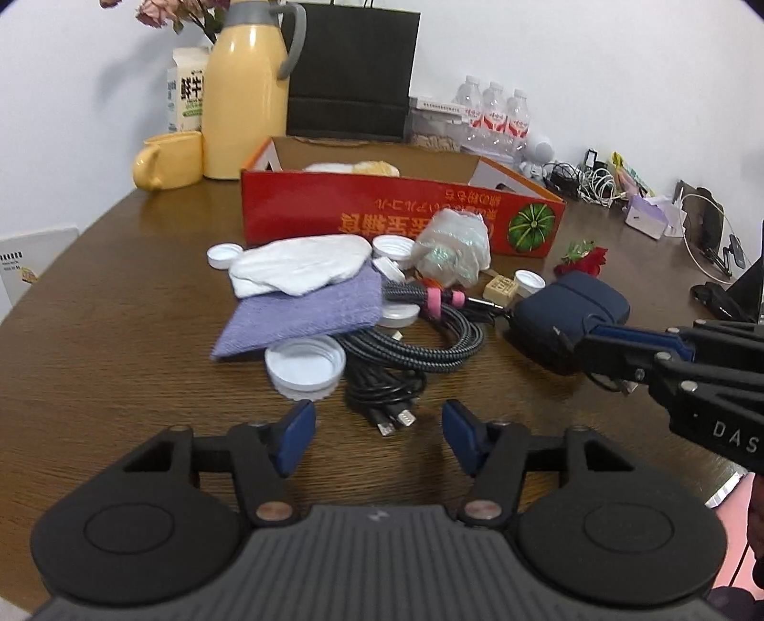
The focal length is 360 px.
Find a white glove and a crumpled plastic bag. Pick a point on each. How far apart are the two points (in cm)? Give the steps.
White glove: pixel (301, 268), depth ≈ 24.6 cm
Crumpled plastic bag: pixel (454, 249), depth ≈ 25.4 cm
Gap across the image ≈ 11.1 cm
Depth gap = 25.4 − 24.6 = 0.8 cm
Distance = √(gap across the image² + depth gap²) = √(11.1² + 0.8²) = 11.1 cm
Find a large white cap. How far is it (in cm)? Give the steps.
Location: (306, 366)
Edge pixels: (268, 374), (345, 364)
Size in the image = √((345 − 268)² + (374 − 364)²) = 78 px
Actual size ≈ 4.0 cm
Depth = focal length × actual size / size in the image = 360 × 4.0 / 78 = 18.5 cm
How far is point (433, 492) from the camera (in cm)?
14.4
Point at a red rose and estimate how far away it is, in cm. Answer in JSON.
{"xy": [585, 258], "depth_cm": 31.6}
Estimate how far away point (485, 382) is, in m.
0.204
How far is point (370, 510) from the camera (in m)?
0.060
